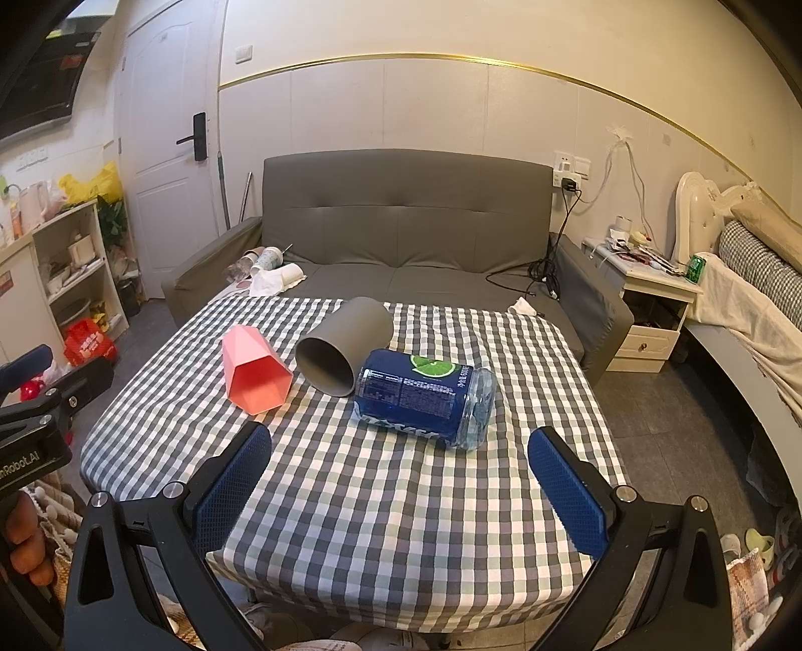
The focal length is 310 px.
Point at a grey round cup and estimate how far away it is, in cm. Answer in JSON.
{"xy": [352, 326], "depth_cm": 30.0}
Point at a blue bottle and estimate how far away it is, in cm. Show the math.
Position in the image: (432, 398)
Edge pixels: (355, 386), (491, 412)
Apparent span = sqrt((491 - 355)^2 + (412 - 386)^2) = 138 px
True span: about 11.0 cm
Distance from the camera = focal length * true span / apparent span = 310 * 11.0 / 138 = 24.7 cm
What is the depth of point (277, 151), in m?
1.091
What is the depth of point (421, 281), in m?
1.041
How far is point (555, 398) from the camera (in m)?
0.308
